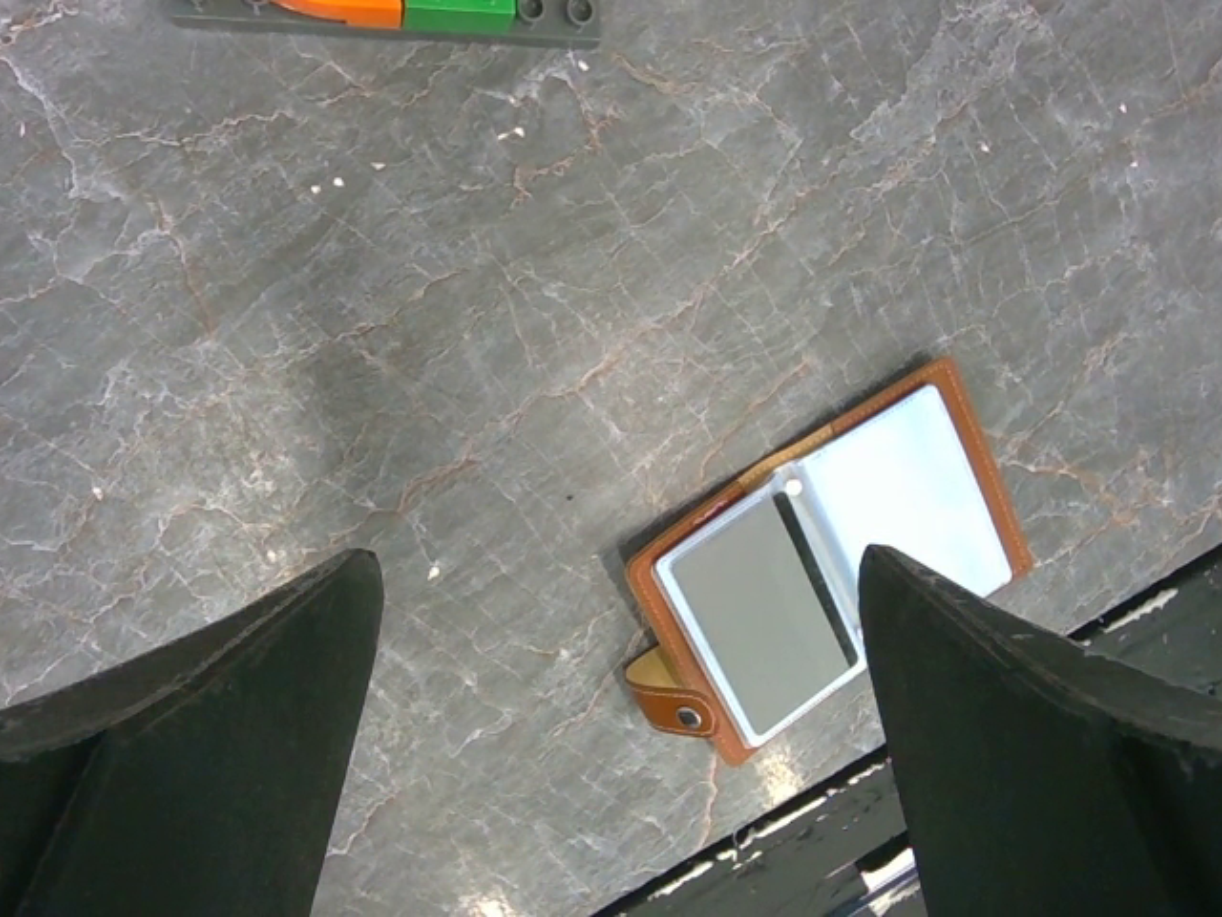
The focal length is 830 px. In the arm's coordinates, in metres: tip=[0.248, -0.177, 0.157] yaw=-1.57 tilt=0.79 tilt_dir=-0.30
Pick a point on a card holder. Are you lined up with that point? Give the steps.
Card holder: at (678, 702)
Spot straight below the gripper: (498, 459)
Error right in the image ≈ 0.063 m
Error up in the image ≈ -0.092 m
Image right, in the arm's axes = (cos(yaw), sin(yaw)) = (cos(-1.57), sin(-1.57)) = (0.001, -1.000)
Image up, in the arm's axes = (-sin(yaw), cos(yaw)) = (1.000, 0.001)
Move = error right × image right + error up × image up = 0.063 × (0.001, -1.000) + (-0.092) × (1.000, 0.001) = (-0.092, -0.063) m
Goal = tip + move = (0.248, -0.177) + (-0.092, -0.063) = (0.156, -0.240) m
Distance to move = √((-0.092)² + (-0.063)²) = 0.112 m
Lined up (within 0.02 m)? 0.112 ≥ 0.02, so no
